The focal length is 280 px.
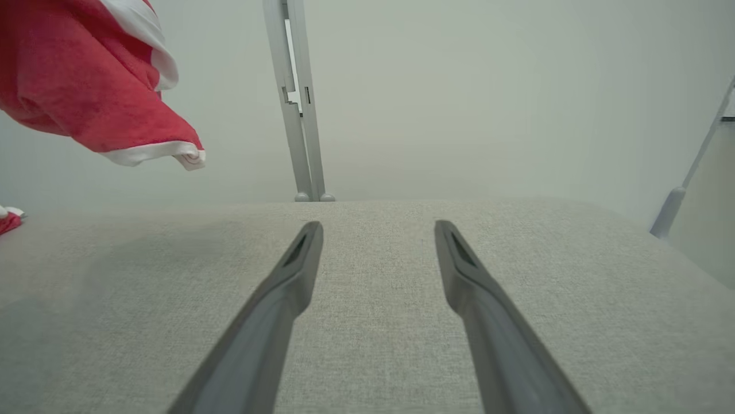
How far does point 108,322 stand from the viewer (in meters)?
0.234

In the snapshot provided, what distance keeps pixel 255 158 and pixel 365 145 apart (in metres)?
0.285

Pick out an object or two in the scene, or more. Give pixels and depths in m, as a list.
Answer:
- grey partition post (294, 115): 0.666 m
- garment (74, 74): 0.180 m

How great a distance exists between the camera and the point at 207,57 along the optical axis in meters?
0.611

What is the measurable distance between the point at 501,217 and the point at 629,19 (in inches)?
21.90

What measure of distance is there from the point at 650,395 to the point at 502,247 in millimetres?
165

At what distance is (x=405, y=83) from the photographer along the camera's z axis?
0.617 m

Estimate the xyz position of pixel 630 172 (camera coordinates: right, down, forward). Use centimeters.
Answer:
(67.0, -8.6, 69.7)

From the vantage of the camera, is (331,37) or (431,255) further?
(331,37)

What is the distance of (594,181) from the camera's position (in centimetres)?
71.1

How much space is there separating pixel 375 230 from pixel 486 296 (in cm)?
27.7

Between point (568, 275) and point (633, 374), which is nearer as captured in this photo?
point (633, 374)

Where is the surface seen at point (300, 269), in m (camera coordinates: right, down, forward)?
(-0.020, 0.019, 0.085)

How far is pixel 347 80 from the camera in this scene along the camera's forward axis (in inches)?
24.33

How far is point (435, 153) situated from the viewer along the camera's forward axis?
0.688m

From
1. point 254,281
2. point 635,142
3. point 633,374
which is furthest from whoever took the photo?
point 635,142

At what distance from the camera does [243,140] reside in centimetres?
69.8

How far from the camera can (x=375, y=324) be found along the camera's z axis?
228 millimetres
